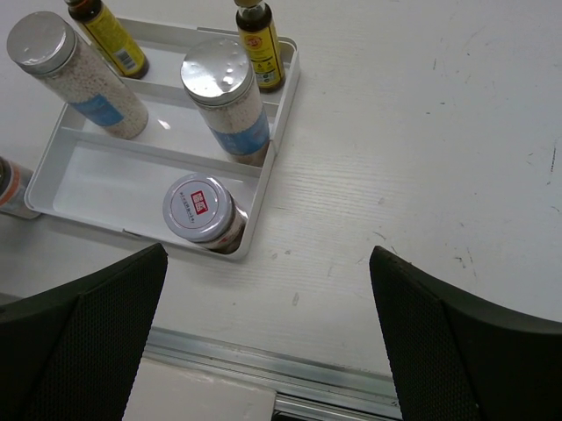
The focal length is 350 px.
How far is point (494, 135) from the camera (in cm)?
39.1
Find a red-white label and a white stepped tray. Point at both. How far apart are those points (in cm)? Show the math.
Red-white label: pixel (198, 197), depth ~ 30.7 cm
White stepped tray: pixel (94, 179), depth ~ 43.2 cm
Gap across the image ~ 16.5 cm
Depth gap = 43.2 - 30.7 = 12.5 cm
Distance = sqrt(gap across the image**2 + depth gap**2) = sqrt(16.5**2 + 12.5**2) = 20.7 cm
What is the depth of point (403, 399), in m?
0.108
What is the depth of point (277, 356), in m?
0.358
